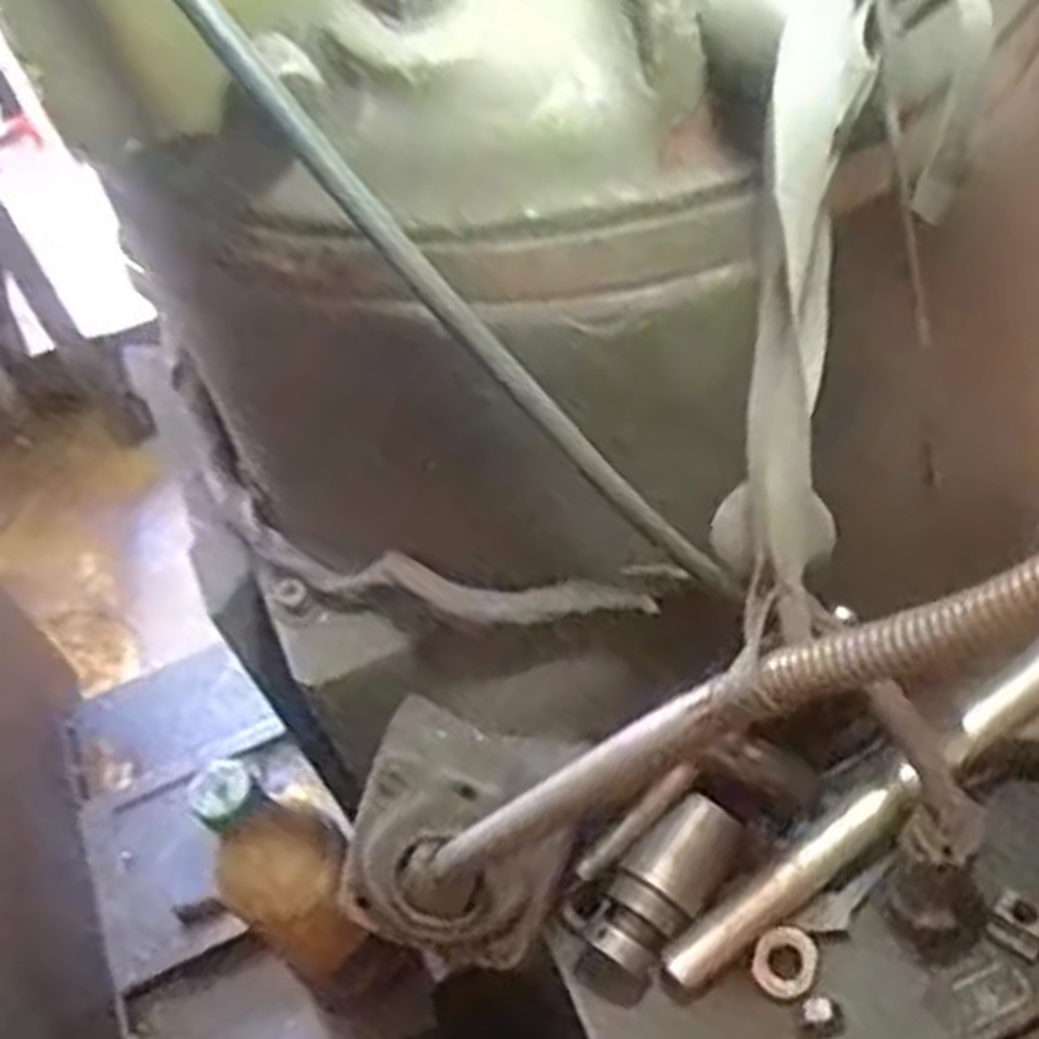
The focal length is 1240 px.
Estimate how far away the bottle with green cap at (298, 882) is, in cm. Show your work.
Edges: (227, 760), (352, 1006)
True size ≈ 14.9 cm
Size in pixels = sqrt((352 - 227)^2 + (1006 - 760)^2) = 276 px
Distance from the camera = focal length * true size / size in pixels = 1240 * 14.9 / 276 = 66.9 cm
